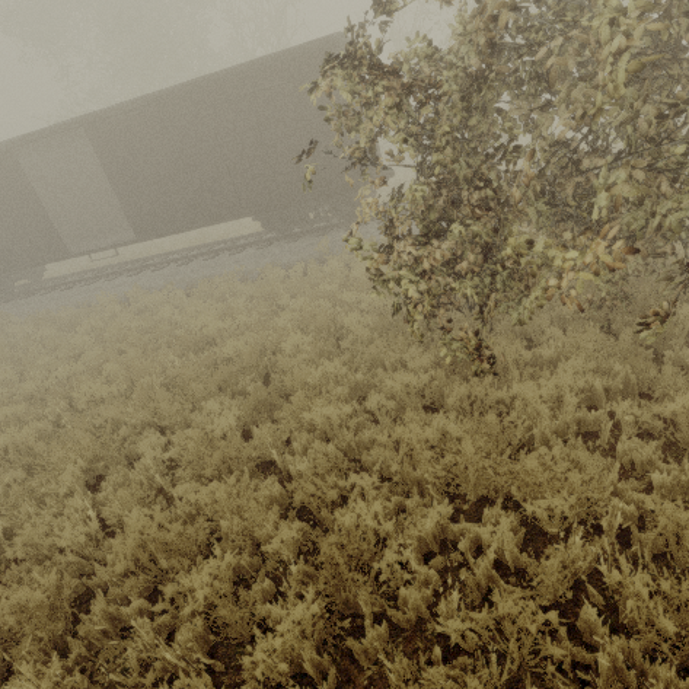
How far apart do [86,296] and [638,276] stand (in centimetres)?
1694

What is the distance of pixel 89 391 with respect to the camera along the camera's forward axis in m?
8.83

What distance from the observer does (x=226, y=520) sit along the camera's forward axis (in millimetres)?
4880

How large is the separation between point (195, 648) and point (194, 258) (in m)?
15.0

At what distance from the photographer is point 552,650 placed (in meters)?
2.77

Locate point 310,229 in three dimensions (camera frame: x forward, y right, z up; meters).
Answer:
(15.68, -1.03, 3.70)

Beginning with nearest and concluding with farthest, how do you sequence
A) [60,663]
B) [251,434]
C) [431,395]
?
[60,663] < [431,395] < [251,434]

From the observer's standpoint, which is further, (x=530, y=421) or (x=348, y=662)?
(x=530, y=421)

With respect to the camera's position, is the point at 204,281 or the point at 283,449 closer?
the point at 283,449

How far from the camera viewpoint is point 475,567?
3.74 metres

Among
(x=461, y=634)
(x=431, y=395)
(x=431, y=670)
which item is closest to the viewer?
(x=431, y=670)

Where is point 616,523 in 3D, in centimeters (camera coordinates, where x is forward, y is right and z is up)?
(364, 228, -150)

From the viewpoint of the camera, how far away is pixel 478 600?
363cm

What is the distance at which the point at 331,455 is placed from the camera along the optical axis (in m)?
5.59

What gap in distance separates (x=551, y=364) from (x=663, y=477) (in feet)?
7.63

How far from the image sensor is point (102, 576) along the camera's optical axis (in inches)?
190

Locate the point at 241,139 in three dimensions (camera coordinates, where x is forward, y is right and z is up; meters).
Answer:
(13.96, -2.87, 5.78)

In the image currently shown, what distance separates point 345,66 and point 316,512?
16.4 ft

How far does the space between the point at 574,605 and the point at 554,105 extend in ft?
17.3

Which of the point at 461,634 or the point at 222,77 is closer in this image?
the point at 461,634

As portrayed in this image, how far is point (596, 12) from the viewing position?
4.61m

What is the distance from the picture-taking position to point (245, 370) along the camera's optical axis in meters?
8.26

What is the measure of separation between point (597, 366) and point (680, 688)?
3.78 metres
